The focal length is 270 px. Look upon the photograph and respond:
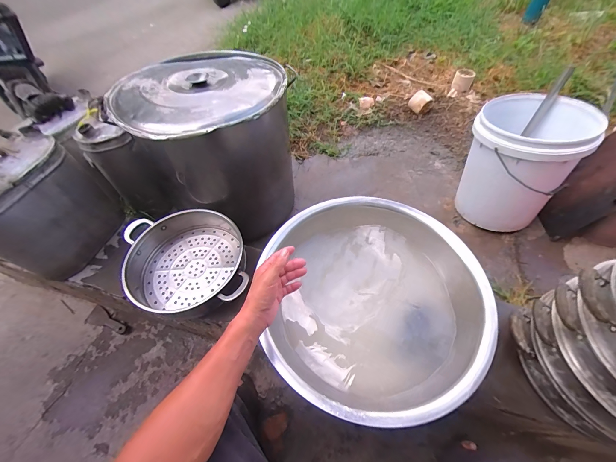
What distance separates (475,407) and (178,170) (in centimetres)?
98.6

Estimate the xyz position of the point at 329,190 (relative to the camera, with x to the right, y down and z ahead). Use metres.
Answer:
(0.094, -0.177, 1.166)

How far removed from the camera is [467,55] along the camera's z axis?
167.6 cm

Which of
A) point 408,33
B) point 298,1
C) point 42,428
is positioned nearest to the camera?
point 42,428

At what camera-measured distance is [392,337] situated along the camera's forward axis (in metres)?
0.622

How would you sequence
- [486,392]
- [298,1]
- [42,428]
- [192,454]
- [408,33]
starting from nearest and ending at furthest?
[192,454] < [486,392] < [42,428] < [408,33] < [298,1]

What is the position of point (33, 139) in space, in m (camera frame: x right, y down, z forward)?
(-0.720, -0.239, 0.699)

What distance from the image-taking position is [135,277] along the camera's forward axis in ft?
2.540

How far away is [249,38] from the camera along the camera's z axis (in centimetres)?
197.6

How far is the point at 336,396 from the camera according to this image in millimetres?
554

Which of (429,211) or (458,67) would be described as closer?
(429,211)

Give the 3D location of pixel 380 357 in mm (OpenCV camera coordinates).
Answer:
(165, 286, 603)

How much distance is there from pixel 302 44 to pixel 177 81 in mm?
1427

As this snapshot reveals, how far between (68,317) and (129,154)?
0.716 m

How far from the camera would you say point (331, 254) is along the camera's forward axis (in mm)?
688

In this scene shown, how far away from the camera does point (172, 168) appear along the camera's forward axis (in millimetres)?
810

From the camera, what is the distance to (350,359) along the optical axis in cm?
60.1

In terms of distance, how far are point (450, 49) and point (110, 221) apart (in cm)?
215.7

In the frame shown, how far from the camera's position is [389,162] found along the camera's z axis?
127.7 centimetres

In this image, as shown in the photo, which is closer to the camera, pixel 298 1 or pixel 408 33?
pixel 408 33

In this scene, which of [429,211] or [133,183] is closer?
[133,183]

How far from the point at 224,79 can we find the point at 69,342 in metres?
1.106

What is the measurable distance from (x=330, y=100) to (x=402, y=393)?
1455mm
